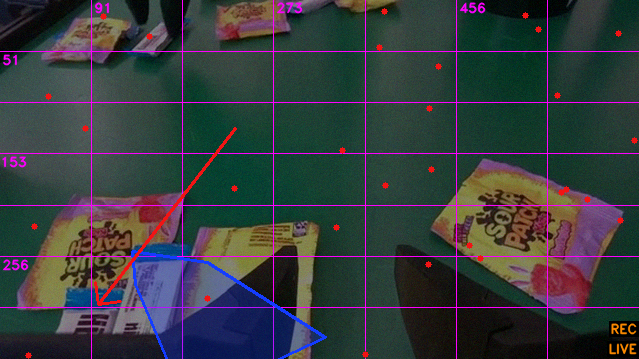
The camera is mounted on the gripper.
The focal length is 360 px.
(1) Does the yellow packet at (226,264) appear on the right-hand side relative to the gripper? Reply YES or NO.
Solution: NO
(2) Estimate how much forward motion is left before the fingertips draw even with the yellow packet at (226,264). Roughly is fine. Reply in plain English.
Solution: 7 cm or so.
